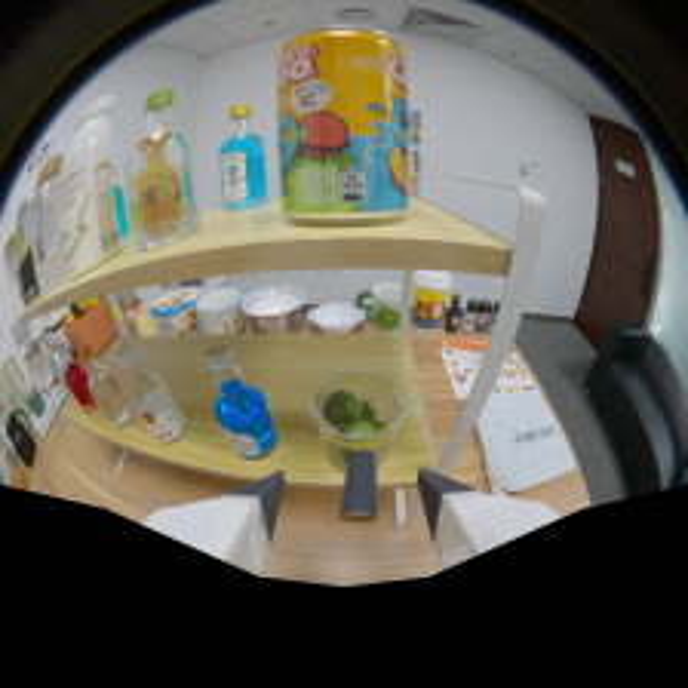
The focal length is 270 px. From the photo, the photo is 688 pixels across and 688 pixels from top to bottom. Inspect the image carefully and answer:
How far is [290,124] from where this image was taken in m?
0.070

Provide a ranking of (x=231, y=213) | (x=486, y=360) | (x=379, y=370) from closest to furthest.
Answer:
(x=486, y=360) < (x=231, y=213) < (x=379, y=370)

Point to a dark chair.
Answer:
[637,400]

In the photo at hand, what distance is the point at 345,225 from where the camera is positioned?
92mm

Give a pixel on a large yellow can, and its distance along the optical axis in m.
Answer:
[345, 124], 0.066 m

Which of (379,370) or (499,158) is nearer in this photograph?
(379,370)

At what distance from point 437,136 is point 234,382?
6.455 ft

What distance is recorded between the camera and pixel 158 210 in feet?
0.297

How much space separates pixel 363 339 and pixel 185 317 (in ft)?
1.553

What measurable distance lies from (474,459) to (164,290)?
145.8 centimetres

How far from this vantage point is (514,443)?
0.336 metres

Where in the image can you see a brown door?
(621, 216)

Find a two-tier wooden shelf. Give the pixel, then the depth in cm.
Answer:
(385, 238), 7.8 cm

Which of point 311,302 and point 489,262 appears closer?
point 489,262

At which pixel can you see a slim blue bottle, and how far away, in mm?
(241, 158), 152 mm

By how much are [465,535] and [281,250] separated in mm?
108

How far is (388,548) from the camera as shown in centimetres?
25.2

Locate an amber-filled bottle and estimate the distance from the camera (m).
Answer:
(158, 176), 0.081 m

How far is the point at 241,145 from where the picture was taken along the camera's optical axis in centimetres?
14.7

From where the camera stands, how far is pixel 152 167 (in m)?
0.076

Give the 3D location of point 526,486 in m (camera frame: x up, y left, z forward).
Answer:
(-0.202, -0.261, 0.274)

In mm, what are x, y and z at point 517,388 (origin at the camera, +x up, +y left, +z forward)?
(-87, -351, 457)

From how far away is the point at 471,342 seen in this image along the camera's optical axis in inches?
23.07
